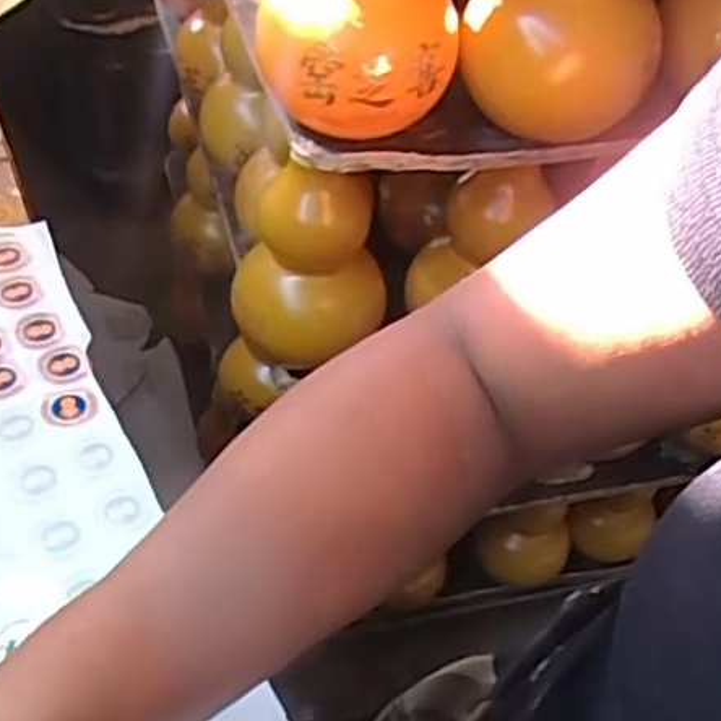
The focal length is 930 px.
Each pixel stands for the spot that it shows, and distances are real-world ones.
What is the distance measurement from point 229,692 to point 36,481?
191mm

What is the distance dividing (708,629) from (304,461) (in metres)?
0.128

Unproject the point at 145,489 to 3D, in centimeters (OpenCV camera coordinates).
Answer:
(-10.0, 6.1, 42.3)

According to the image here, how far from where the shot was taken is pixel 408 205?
71.4cm

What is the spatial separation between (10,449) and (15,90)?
1092mm

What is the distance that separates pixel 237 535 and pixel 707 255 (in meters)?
0.152

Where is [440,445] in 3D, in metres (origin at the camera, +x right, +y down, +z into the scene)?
(0.027, 0.030, 0.315)

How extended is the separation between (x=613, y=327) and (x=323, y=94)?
0.797ft

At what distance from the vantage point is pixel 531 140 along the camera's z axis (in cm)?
51.7

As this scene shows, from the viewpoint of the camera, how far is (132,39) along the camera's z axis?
1391 mm

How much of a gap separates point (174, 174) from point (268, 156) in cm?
46.8

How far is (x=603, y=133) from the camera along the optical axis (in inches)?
20.62

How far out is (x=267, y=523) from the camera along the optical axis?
283 millimetres

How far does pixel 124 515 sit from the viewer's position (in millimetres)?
414

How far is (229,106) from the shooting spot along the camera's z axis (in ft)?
2.594

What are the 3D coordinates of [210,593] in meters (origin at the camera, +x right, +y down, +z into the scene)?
(-0.044, 0.069, 0.266)

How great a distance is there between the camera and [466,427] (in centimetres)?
32.0

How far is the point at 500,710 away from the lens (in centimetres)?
42.7
